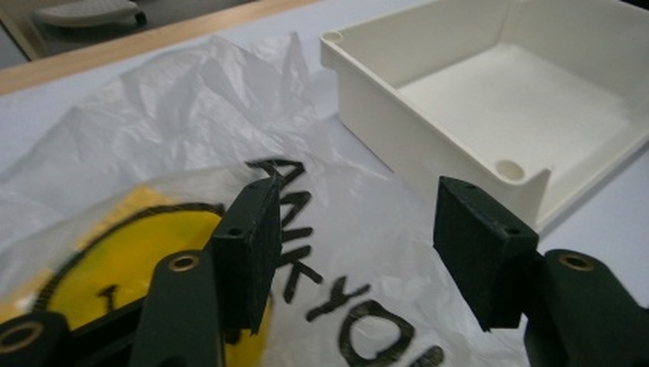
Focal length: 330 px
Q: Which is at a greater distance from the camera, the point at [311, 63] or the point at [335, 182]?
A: the point at [311, 63]
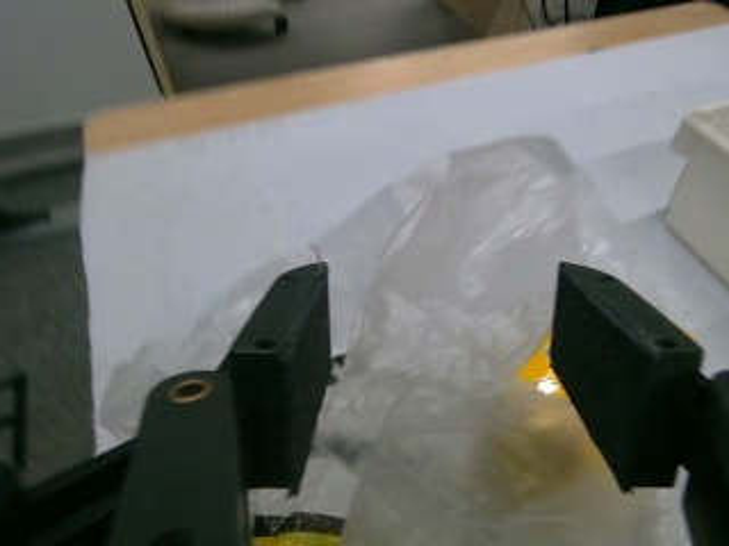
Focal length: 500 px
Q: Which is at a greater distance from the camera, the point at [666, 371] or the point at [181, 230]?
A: the point at [181, 230]
